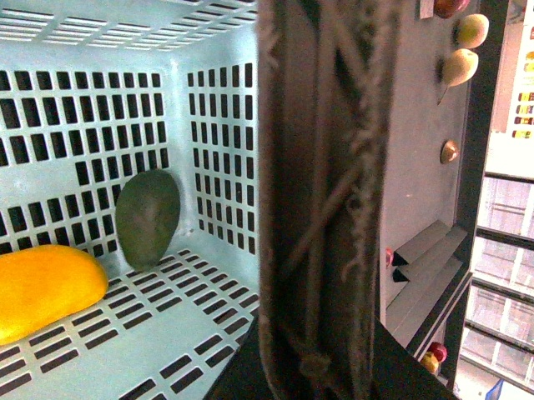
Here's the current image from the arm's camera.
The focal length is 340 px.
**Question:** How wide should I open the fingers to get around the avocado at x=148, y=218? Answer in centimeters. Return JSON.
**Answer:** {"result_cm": 5.6}

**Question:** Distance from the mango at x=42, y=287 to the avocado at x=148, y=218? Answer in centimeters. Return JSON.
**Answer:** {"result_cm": 9.7}

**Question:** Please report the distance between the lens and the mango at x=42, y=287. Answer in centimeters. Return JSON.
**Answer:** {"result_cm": 24.8}

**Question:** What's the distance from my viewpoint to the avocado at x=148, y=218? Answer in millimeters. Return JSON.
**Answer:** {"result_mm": 307}

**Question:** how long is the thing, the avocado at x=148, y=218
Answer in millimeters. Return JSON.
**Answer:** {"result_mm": 96}

